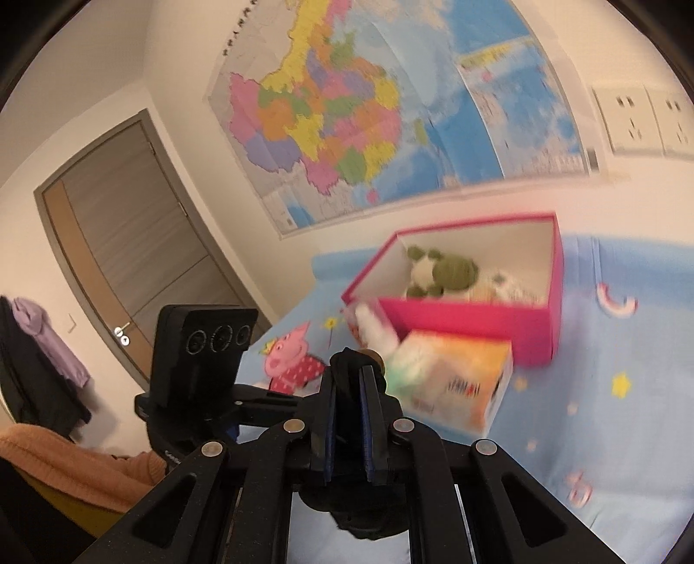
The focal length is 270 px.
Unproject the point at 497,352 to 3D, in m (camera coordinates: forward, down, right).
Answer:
(0.226, 0.046, 0.142)

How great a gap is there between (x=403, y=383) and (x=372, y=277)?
0.710 feet

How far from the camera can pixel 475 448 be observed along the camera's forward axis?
6.7 cm

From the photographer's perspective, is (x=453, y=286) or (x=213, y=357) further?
(x=453, y=286)

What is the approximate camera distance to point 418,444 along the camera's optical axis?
70mm

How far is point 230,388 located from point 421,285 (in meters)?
0.331

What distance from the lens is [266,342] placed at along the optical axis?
0.594 metres

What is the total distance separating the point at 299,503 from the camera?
0.236m

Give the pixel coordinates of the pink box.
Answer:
(468, 320)

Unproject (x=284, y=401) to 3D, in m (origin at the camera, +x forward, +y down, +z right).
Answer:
(0.215, 0.083, -0.055)

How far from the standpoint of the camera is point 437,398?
0.223m

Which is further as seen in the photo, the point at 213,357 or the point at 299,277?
the point at 299,277

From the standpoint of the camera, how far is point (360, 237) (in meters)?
0.636

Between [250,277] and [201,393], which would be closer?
[201,393]

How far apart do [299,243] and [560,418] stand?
83.8cm

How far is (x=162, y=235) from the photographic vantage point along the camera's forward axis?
1.236 metres

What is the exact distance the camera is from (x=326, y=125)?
1.501 ft

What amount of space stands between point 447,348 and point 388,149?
35.6 centimetres

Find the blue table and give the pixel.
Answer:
[607, 411]
